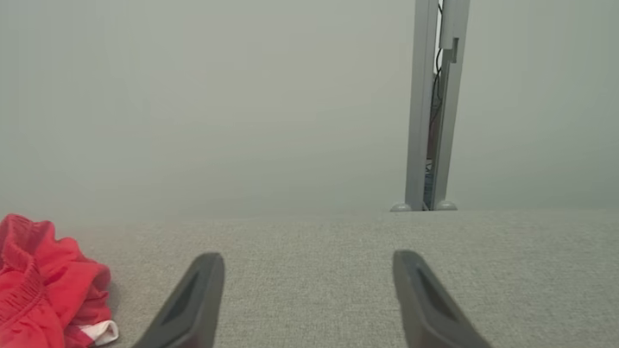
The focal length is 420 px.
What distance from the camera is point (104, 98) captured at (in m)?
0.693

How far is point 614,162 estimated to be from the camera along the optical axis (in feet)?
2.168

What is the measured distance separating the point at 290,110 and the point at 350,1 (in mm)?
172

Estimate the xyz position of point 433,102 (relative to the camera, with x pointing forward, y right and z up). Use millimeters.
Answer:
(665, 190, 108)

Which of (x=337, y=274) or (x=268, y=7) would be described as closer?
(x=337, y=274)

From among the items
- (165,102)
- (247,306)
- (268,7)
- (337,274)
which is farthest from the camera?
(165,102)

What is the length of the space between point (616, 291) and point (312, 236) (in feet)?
0.778

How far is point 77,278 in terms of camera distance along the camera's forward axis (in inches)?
10.55

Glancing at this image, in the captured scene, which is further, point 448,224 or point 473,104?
point 473,104

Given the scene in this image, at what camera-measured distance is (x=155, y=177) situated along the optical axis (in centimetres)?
73.6

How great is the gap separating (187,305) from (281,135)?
24.06 inches

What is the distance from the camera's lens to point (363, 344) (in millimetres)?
244

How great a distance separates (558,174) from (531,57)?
19.4 cm

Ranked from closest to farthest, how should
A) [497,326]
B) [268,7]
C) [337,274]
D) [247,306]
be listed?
[497,326], [247,306], [337,274], [268,7]

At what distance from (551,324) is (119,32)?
0.660m

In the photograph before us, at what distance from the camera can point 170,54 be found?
658mm

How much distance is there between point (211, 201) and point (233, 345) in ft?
1.674

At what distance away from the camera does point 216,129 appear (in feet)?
2.277

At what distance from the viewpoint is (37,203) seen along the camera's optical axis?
77.7 centimetres

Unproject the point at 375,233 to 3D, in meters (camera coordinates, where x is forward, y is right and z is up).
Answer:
(0.383, 0.060, -0.055)

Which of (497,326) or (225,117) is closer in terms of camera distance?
(497,326)

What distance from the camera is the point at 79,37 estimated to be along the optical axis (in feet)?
2.164

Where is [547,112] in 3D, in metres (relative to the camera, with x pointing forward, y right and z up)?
(0.646, 0.358, 0.092)
